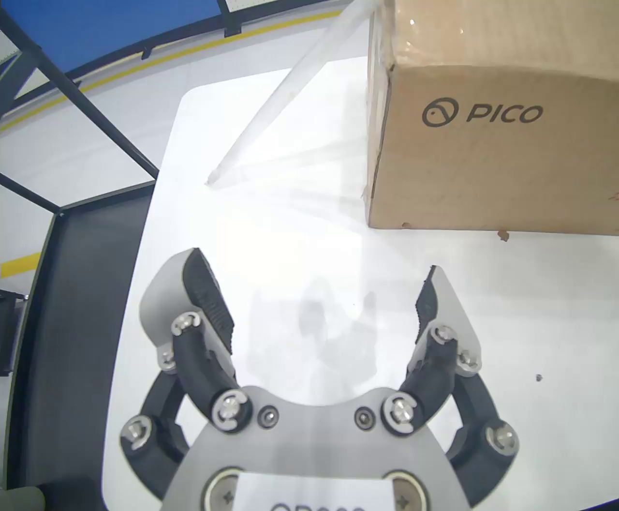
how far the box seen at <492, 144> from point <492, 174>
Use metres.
0.032 metres

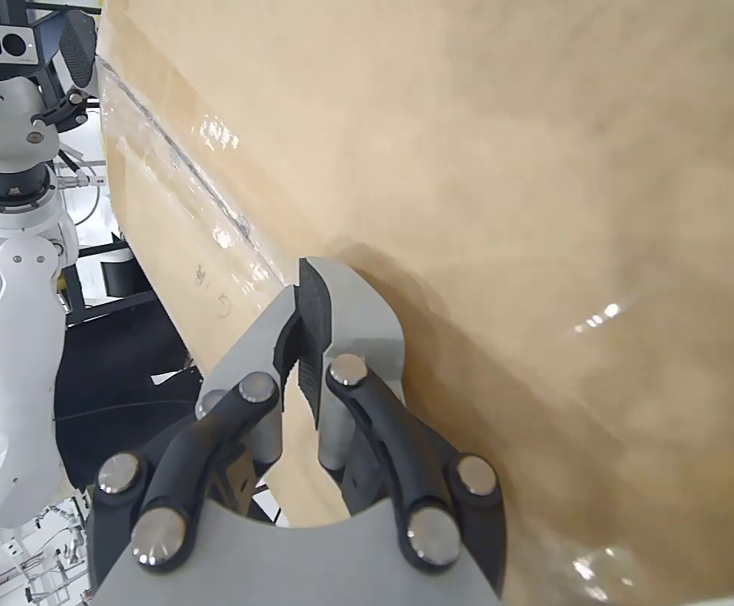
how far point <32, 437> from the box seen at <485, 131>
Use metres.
0.526 metres

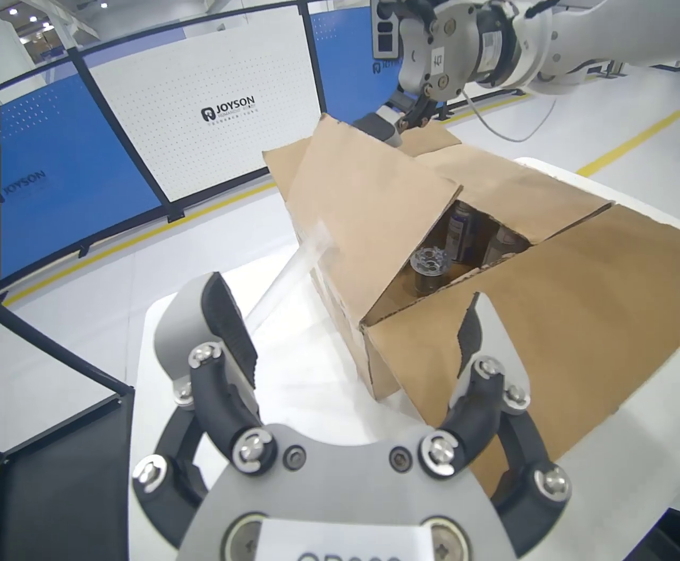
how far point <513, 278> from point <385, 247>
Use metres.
0.104 metres

